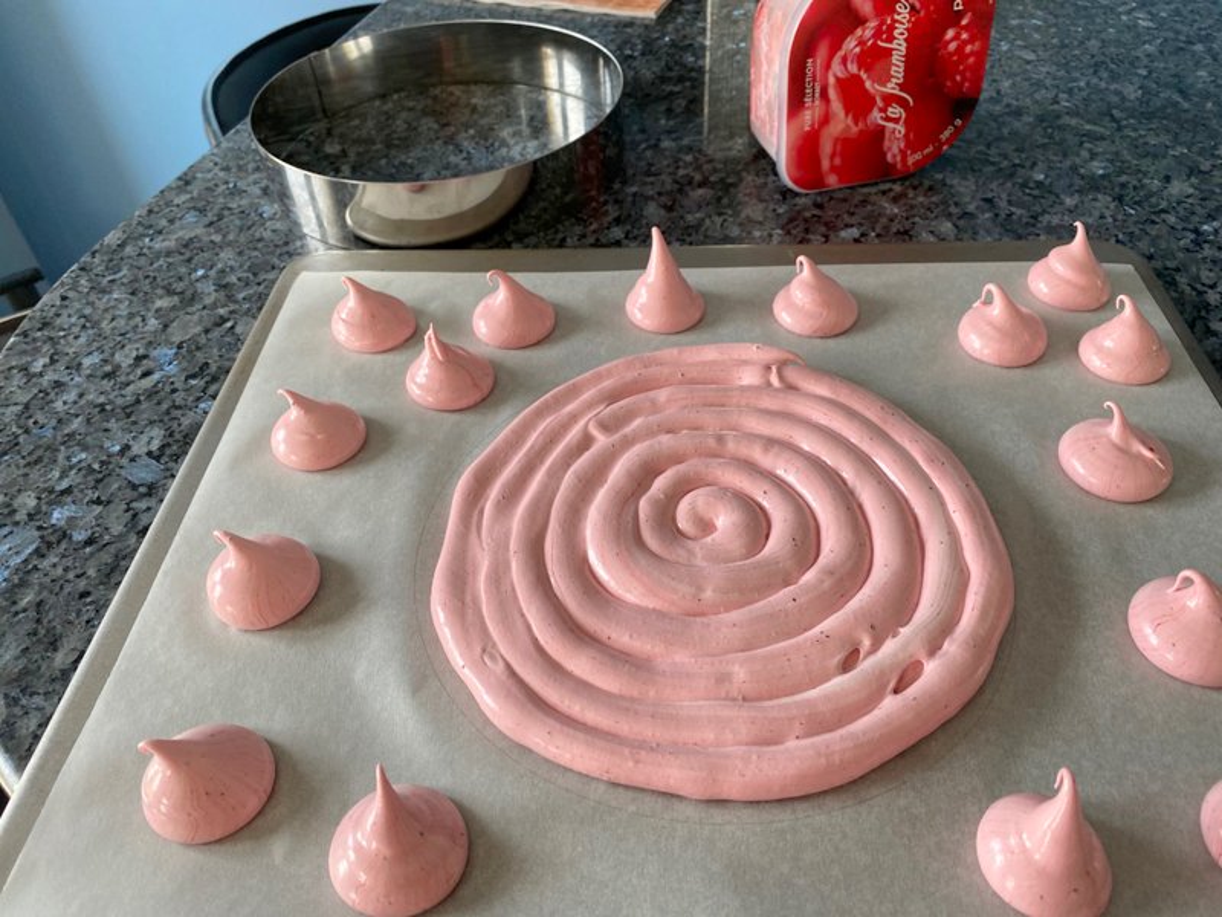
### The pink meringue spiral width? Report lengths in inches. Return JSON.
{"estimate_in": 7.6}

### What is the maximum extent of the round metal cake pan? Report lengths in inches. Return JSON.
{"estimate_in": 6.9}

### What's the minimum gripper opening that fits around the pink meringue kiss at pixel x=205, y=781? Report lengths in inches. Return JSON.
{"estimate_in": 1.7}

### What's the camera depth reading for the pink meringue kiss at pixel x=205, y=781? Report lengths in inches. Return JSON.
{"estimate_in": 17.9}

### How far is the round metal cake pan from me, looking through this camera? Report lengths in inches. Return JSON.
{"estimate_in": 29.2}

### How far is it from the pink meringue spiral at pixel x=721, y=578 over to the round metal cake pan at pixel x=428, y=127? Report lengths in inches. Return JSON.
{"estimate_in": 13.2}

